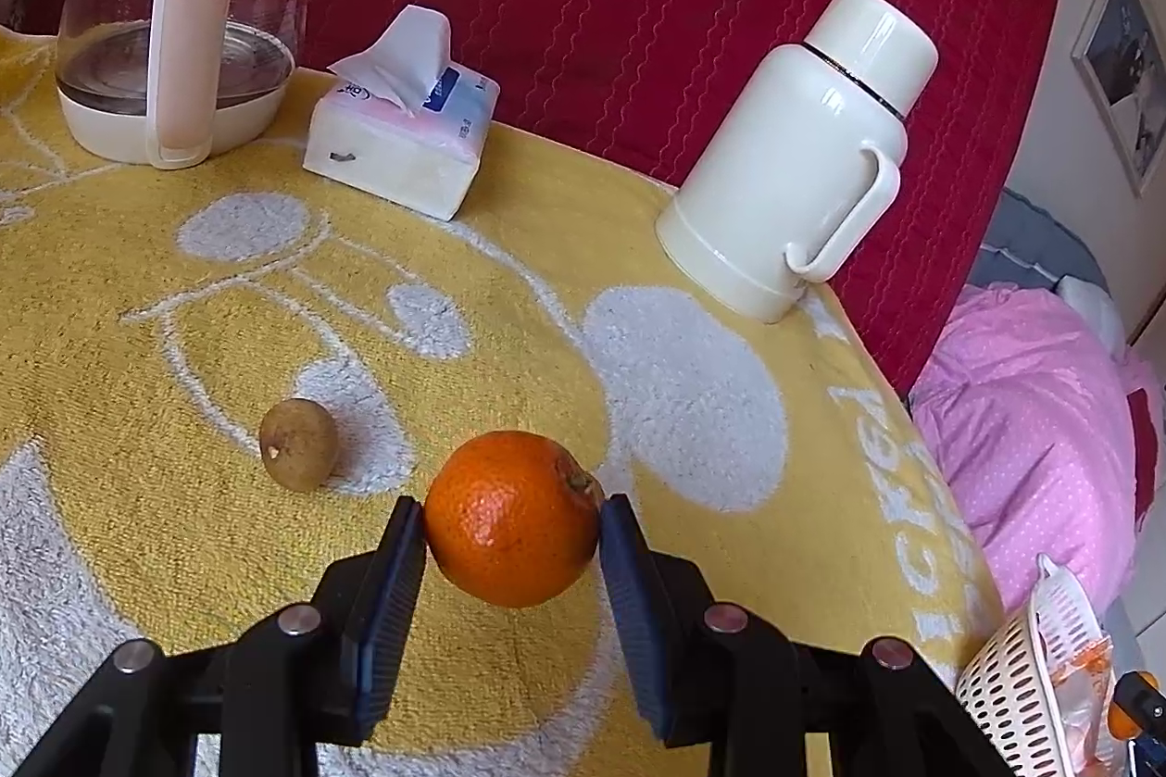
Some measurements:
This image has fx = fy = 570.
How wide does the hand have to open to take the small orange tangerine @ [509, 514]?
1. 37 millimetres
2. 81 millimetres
1.
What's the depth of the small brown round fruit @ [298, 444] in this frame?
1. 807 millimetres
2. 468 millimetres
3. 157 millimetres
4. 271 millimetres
3.
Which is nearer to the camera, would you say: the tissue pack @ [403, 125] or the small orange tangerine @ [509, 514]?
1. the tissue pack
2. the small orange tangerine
2.
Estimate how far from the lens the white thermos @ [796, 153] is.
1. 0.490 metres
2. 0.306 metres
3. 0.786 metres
2.
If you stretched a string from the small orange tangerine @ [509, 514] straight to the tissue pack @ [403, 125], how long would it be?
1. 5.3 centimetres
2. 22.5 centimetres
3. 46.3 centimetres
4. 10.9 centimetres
2.
